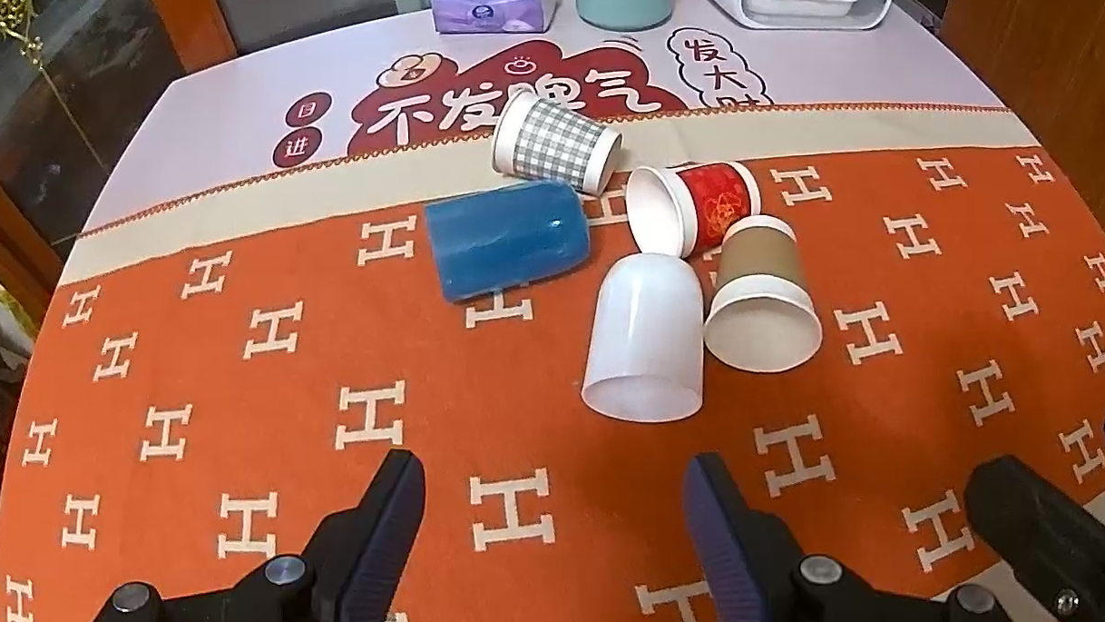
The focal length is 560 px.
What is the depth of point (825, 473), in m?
0.311
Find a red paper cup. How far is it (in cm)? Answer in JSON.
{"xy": [693, 208], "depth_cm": 35.5}
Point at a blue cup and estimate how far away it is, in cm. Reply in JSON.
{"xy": [504, 237], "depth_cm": 36.0}
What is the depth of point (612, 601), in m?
0.280
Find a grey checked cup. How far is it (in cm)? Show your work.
Location: (554, 144)
Opposite edges: (498, 122), (610, 174)
Apparent size = √((610 − 498)² + (174 − 122)²) = 123 px
Actual size ≈ 9.5 cm
Depth = focal length × actual size / apparent size = 560 × 9.5 / 123 = 43.3 cm
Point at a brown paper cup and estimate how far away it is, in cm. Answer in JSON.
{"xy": [761, 299], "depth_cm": 32.3}
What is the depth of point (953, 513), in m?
0.284
